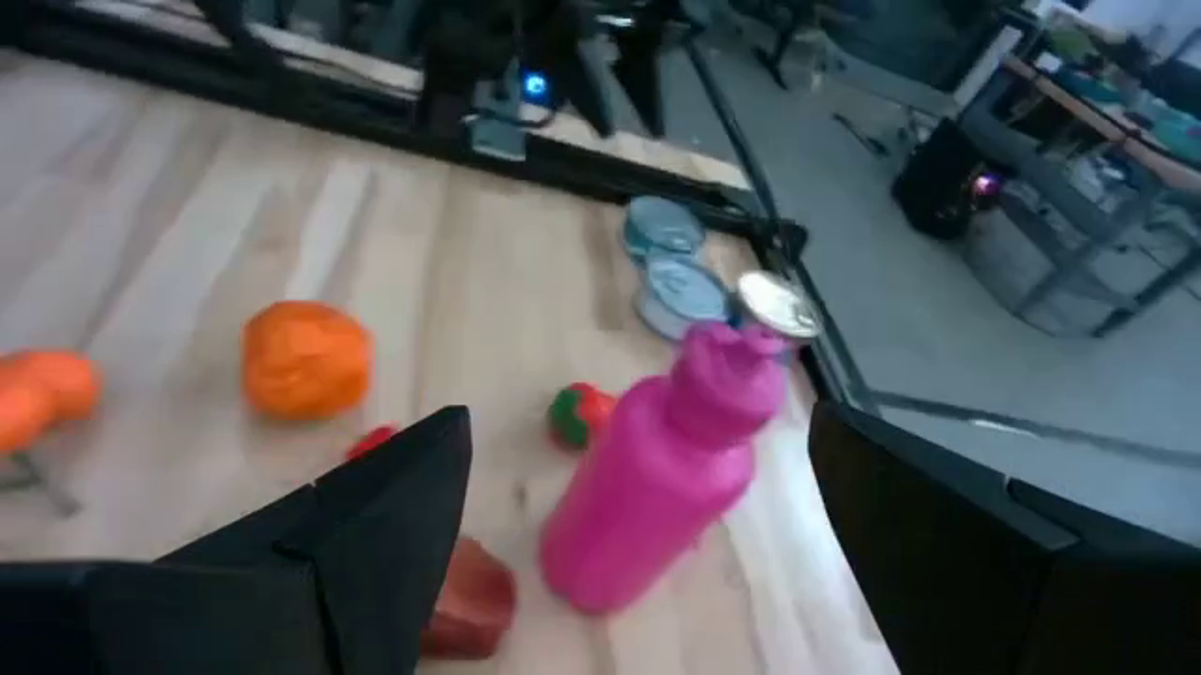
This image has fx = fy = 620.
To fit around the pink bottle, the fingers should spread 2.5 in.
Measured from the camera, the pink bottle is 10.2 in away.
